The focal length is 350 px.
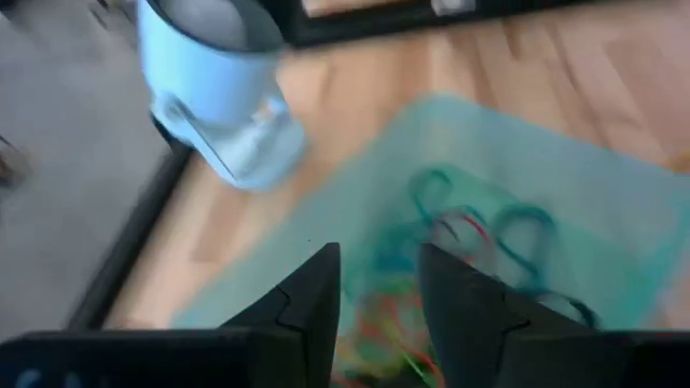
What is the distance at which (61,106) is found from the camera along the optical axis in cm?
244.6

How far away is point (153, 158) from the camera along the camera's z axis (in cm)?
183.8

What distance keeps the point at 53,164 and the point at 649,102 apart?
2.628 m

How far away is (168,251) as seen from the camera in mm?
326

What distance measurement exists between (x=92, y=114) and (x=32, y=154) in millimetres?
409

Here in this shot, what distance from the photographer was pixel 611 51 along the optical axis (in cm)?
35.1

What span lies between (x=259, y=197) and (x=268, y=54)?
0.480ft

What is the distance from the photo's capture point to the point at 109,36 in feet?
10.053

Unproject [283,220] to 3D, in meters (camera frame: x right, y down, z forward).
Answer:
(-0.059, 0.021, 0.316)

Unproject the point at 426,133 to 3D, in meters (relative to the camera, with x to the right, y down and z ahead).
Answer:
(0.070, -0.058, 0.315)

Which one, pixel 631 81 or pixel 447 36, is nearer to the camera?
pixel 631 81

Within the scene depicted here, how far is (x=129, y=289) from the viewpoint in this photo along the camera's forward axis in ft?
1.012

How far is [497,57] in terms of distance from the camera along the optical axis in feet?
1.276

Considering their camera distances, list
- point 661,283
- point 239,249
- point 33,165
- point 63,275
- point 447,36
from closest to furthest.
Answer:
point 661,283
point 239,249
point 447,36
point 63,275
point 33,165

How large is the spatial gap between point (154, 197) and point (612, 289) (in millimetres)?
393

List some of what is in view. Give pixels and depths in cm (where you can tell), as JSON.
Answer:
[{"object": "rubber bands", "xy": [474, 231]}, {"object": "bin", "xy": [561, 194], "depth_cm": 25.5}]

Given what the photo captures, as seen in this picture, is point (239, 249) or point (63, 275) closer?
point (239, 249)

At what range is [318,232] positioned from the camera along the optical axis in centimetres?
29.9
